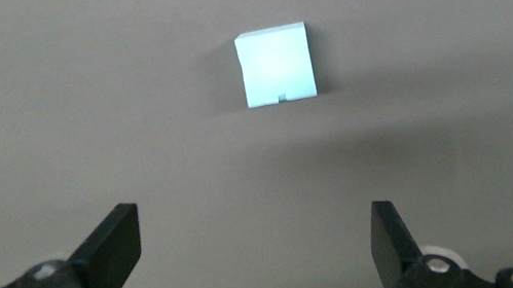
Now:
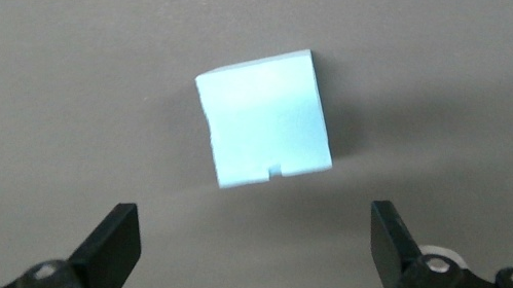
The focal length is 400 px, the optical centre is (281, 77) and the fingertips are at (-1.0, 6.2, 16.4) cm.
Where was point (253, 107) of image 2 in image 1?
[269, 59]
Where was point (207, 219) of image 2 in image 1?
[238, 132]
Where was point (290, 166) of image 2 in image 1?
[291, 94]
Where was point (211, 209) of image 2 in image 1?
[240, 125]
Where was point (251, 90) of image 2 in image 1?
[268, 48]
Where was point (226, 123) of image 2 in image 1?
[254, 68]
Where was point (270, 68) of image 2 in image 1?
[278, 34]
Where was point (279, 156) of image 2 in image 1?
[284, 89]
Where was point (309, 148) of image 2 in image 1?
[304, 85]
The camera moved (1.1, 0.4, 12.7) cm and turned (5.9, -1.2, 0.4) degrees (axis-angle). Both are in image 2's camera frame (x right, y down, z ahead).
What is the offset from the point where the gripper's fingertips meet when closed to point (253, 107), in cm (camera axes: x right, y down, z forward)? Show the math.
Same point in image 1: (269, 59)
Lens distortion: small
Without the rotation = (269, 59) rotated by (-5.9, 1.2, -0.4) degrees = (277, 100)
Parallax in x = 277 − 253 = 24 px
Pixels from centre = 277 − 281 = -4 px
Depth = (focal length × move right − pixels from centre × move ahead) / parallax = (400 × 1.1 − (-4) × 12.7) / 24 = (440 − (-50.8)) / 24 = 490.8 / 24 = 20.4 cm
Right of the camera = (x − centre x) × depth / focal length = (253 − 281) × 20.4 / 400 = -1.4 cm
Down from the camera = (y − centre y) × depth / focal length = (107 − 77) × 20.4 / 400 = 1.5 cm
Offset = (right, down, depth) − fingertips = (-1.4, 1.5, 20.4) − (-1.0, 6.2, 16.4) = (-0.4, -4.7, 4.0) cm
Would closing now pinch that exact spot? no
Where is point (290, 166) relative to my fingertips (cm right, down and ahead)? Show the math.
Same point in image 1: (291, 94)
Lens distortion: small
Without the rotation = (291, 94) rotated by (-5.9, 1.2, -0.4) degrees = (300, 136)
Parallax in y = 136 − 166 = -30 px
Pixels from centre = 136 − 77 = 59 px
Depth = (focal length × move down − pixels from centre × move ahead) / parallax = (400 × 0.4 − 59 × 12.7) / (-30) = (160 − 749.3) / (-30) = -589.3 / (-30) = 19.6 cm
Right of the camera = (x − centre x) × depth / focal length = (290 − 281) × 19.6 / 400 = 0.4 cm
Down from the camera = (y − centre y) × depth / focal length = (166 − 77) × 19.6 / 400 = 4.4 cm
Offset = (right, down, depth) − fingertips = (0.4, 4.4, 19.6) − (-1.0, 6.2, 16.4) = (1.4, -1.8, 3.2) cm
Would closing now pinch that exact spot? no
